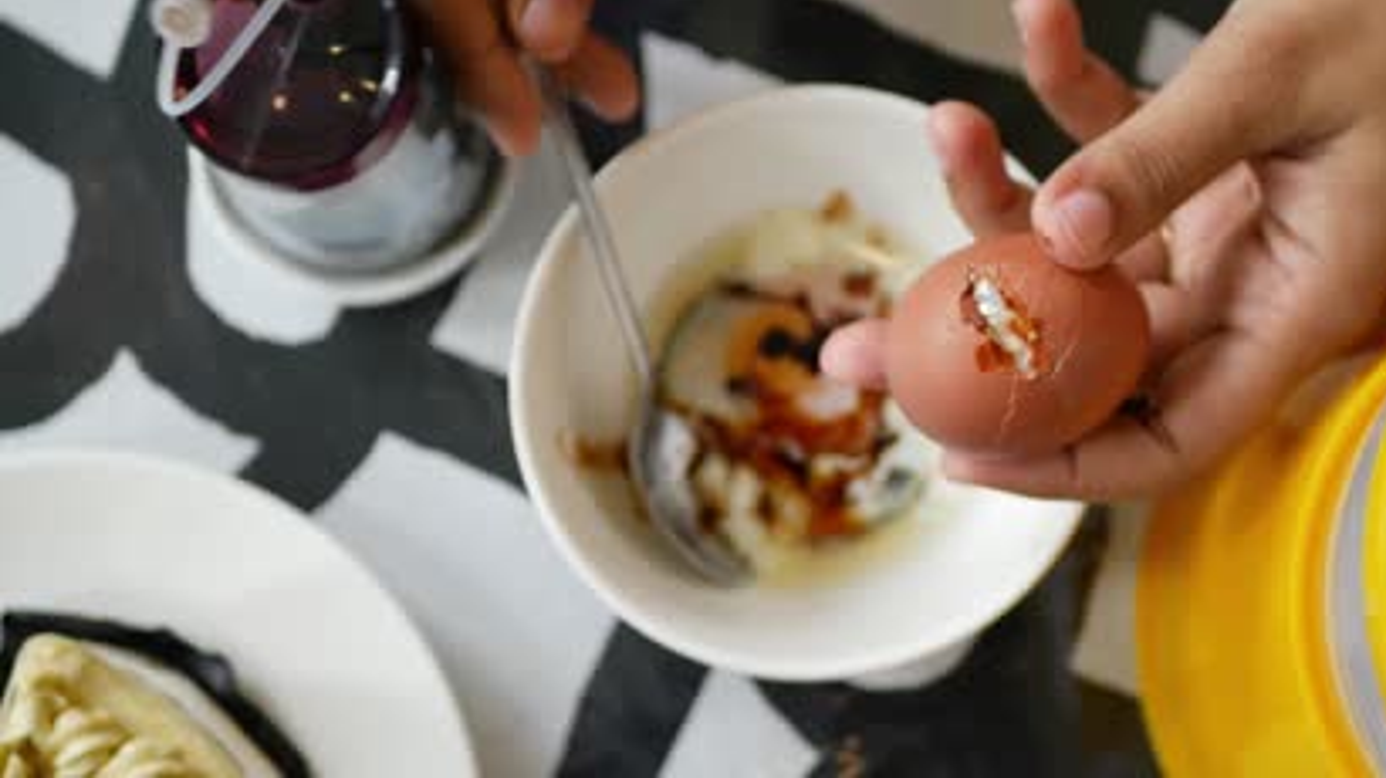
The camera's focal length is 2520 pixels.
The object referred to as the white saucer at pixel (353, 282) is roughly seven centimetres long.
The width across the food in bowl at pixel (779, 390) works out to eight centimetres.
The estimated distance from the white saucer at pixel (353, 282) to the food in bowl at pixel (779, 390) is eleven centimetres.
